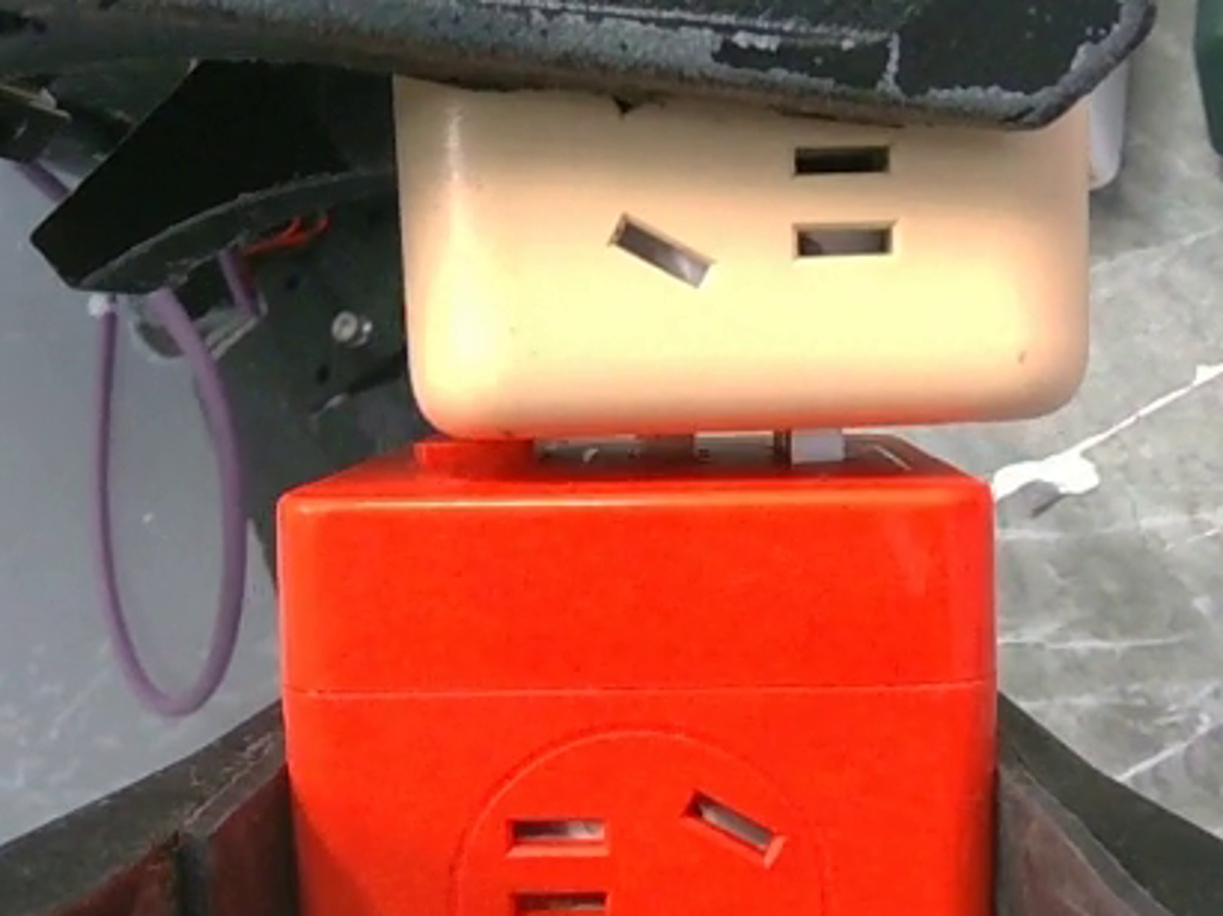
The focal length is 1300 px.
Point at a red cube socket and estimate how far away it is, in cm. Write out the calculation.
Pixel: (638, 661)
Edge pixels: (297, 808), (993, 803)
Size in pixels = √((993 − 297)² + (808 − 803)²) = 696 px
True size ≈ 5.6 cm
Distance from the camera = focal length × true size ÷ size in pixels = 1300 × 5.6 ÷ 696 = 10.5 cm
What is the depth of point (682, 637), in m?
0.102
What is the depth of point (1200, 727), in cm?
31.8
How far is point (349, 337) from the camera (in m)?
0.447
